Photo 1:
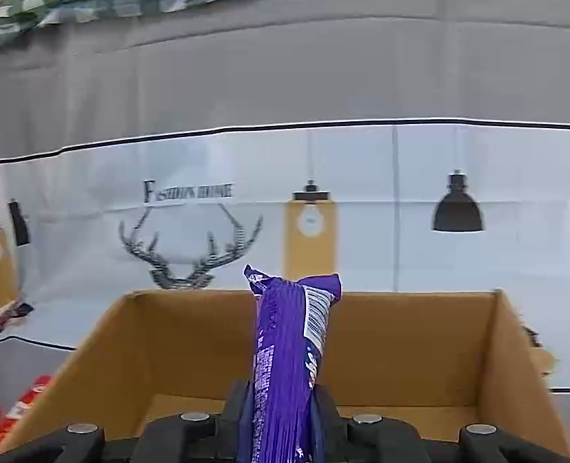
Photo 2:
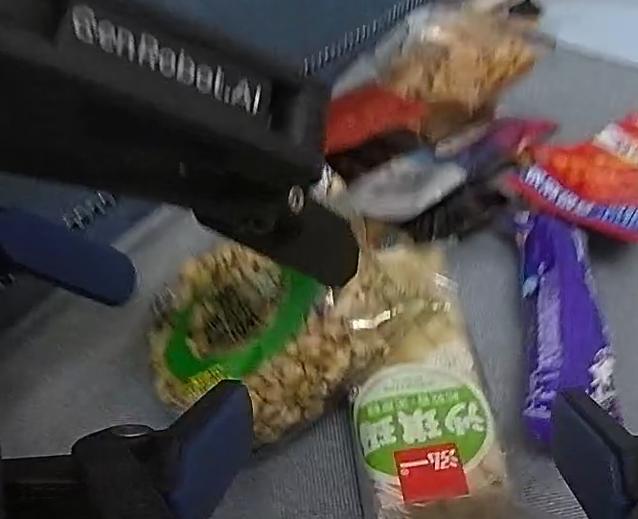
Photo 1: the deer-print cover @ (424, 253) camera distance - 54.5cm
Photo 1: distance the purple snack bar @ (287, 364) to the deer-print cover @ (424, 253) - 44.4cm
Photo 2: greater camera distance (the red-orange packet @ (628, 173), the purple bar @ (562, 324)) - the red-orange packet
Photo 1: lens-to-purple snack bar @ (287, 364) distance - 12.7cm
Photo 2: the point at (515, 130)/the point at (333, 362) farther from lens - the point at (515, 130)
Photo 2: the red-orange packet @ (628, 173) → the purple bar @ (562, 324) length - 11.9cm
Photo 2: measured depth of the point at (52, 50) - 11.1cm
